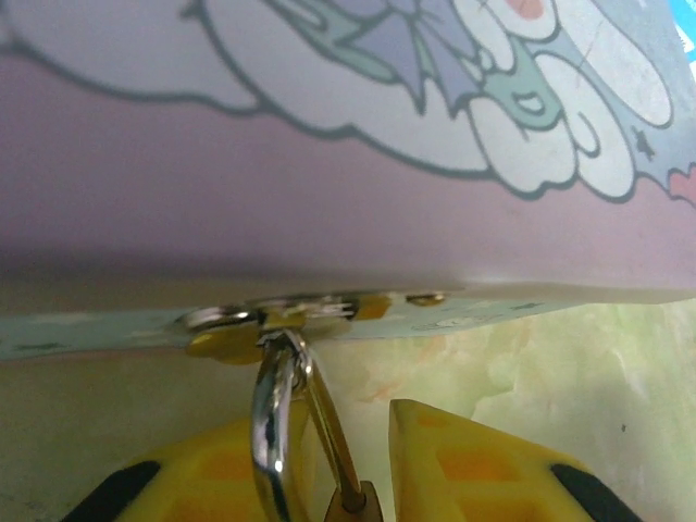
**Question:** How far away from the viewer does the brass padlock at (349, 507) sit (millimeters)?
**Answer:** ~79 millimeters

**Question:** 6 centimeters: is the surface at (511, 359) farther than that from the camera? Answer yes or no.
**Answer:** yes

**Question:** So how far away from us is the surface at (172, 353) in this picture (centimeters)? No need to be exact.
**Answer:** ~9 centimeters

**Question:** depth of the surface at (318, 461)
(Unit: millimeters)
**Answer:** ~100 millimeters

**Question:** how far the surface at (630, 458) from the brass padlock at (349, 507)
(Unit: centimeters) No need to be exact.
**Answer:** ~15 centimeters

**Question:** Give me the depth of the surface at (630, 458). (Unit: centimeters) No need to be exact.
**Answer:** ~17 centimeters

